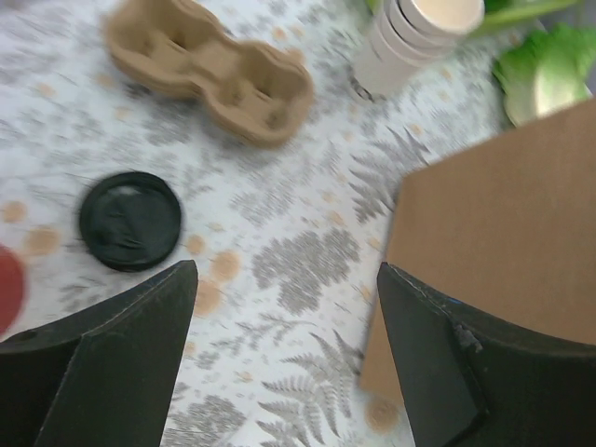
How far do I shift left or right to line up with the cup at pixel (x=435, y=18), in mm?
right 133 mm
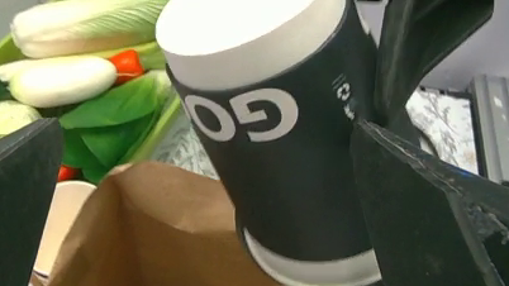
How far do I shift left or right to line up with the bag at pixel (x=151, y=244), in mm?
left 44 mm
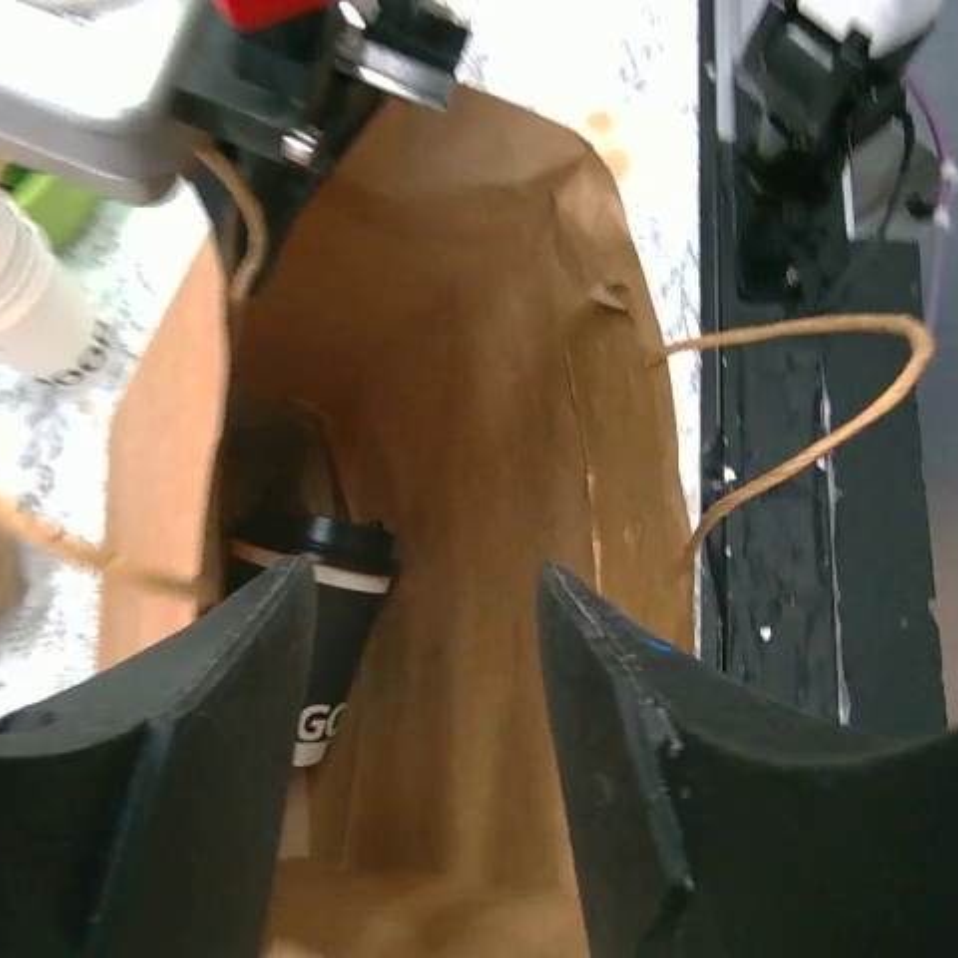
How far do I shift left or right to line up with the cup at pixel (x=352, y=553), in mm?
left 38 mm
